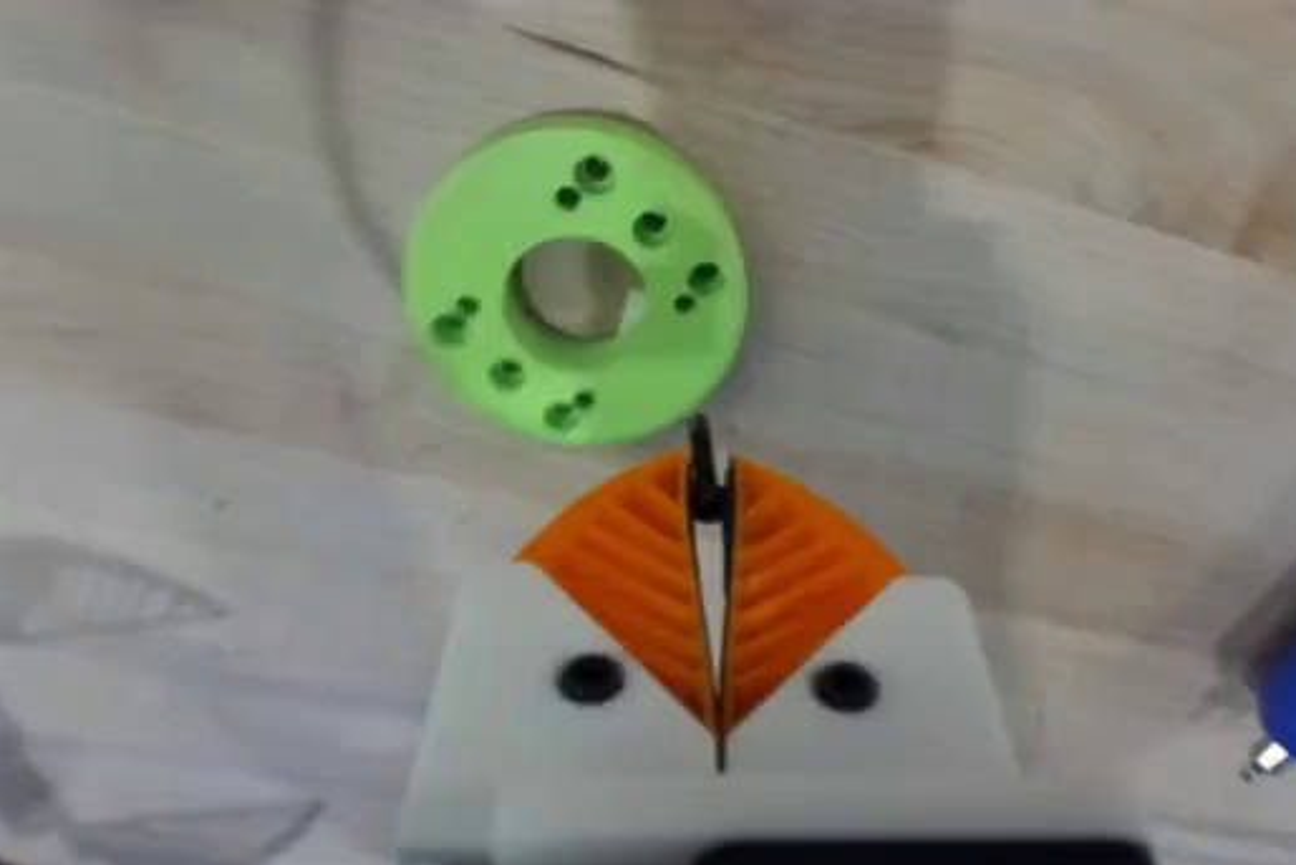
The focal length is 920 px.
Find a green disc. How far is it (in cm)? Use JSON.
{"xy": [573, 177], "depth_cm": 22.2}
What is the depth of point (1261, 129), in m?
0.239
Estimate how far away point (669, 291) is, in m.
0.238
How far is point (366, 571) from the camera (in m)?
0.312
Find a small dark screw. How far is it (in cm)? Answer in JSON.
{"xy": [591, 679], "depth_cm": 14.4}
